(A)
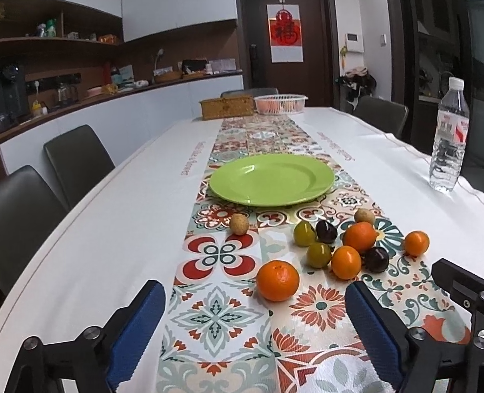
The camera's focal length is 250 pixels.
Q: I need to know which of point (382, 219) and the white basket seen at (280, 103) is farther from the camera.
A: the white basket seen at (280, 103)
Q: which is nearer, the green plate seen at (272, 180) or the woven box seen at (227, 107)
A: the green plate
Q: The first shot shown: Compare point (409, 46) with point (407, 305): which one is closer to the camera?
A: point (407, 305)
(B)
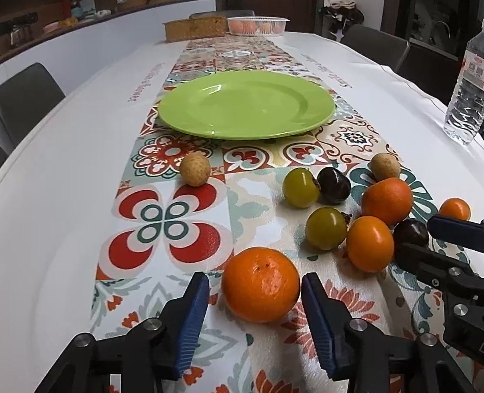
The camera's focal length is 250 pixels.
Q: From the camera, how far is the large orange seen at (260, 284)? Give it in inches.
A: approx. 4.2 in
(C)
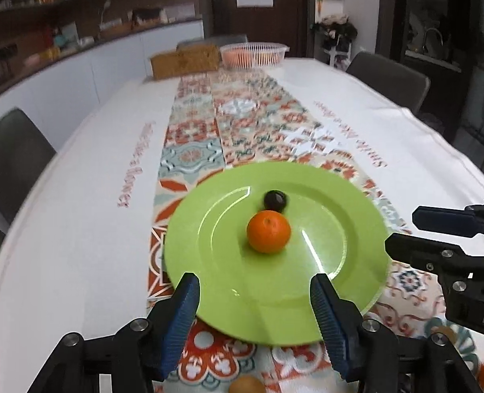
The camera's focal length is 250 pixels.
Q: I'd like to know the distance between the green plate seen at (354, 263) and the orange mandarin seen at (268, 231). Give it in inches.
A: approx. 3.3 in
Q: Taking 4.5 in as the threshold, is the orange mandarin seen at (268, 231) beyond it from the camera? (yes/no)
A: yes
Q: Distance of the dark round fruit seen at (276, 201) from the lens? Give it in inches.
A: approx. 9.7 in
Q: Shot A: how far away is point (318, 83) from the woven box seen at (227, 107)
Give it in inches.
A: approx. 66.6 in
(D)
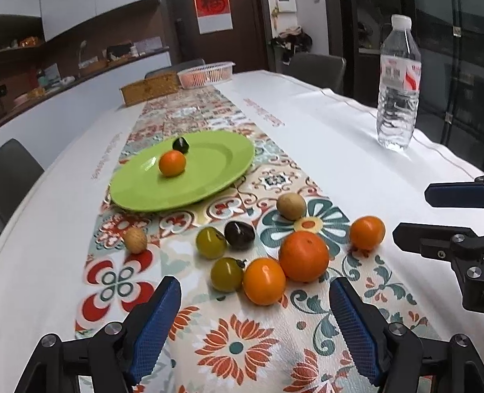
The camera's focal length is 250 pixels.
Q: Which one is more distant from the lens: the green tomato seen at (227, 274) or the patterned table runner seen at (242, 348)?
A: the green tomato
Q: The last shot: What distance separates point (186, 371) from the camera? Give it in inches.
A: approx. 5.3 in
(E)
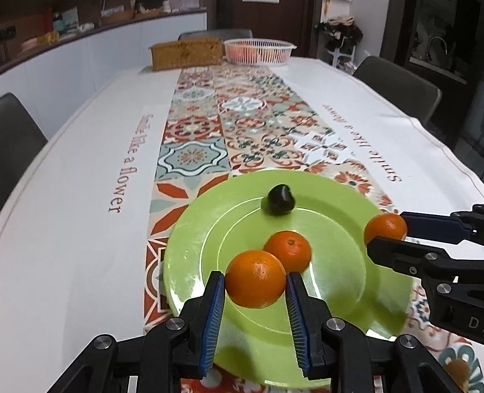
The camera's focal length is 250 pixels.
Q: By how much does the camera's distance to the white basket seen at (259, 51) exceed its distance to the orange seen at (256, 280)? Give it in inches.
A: approx. 24.6 in
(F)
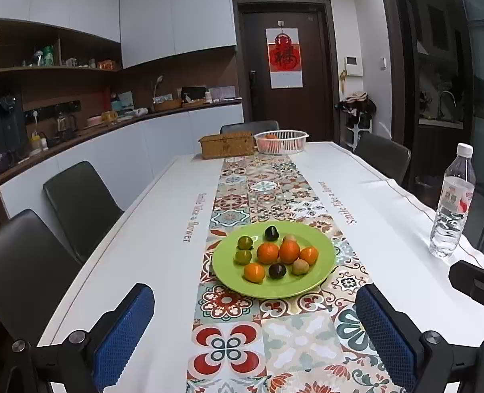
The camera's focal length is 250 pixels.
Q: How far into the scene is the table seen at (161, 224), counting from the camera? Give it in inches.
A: approx. 24.4 in
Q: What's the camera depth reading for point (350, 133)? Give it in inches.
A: approx. 86.3 in
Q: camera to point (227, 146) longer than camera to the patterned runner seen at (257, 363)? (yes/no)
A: yes
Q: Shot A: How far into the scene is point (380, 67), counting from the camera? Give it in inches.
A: approx. 68.4 in
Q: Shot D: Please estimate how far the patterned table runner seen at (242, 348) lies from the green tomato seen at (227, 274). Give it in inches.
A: approx. 2.2 in
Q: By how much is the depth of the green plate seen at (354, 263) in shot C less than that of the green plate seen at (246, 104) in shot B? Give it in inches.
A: 4.0 in
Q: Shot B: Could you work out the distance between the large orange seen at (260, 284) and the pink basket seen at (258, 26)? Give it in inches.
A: approx. 39.9 in
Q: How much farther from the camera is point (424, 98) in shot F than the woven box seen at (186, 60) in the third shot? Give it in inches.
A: 40.6 in
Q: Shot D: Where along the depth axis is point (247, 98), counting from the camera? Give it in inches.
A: approx. 26.8 in
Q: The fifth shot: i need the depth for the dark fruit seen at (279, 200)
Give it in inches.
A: approx. 9.3 in
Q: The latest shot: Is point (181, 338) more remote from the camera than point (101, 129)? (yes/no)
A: no
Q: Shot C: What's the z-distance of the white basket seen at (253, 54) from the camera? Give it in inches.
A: approx. 31.1 in
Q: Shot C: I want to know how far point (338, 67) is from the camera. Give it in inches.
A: approx. 69.8 in
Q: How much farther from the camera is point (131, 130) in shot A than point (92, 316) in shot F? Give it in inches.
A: 53.1 in
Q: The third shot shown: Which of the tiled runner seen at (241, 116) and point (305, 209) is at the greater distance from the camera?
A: the tiled runner seen at (241, 116)
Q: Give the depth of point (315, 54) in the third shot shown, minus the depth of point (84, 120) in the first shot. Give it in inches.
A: 31.6 in
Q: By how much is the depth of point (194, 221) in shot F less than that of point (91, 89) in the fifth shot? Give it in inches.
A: 31.4 in
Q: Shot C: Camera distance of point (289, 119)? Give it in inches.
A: approx. 17.9 in
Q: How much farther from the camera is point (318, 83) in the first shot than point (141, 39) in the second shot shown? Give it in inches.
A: 31.8 in
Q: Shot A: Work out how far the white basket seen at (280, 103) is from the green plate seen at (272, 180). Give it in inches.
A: approx. 30.8 in
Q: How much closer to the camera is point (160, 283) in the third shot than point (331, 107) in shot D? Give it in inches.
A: 12.8 in
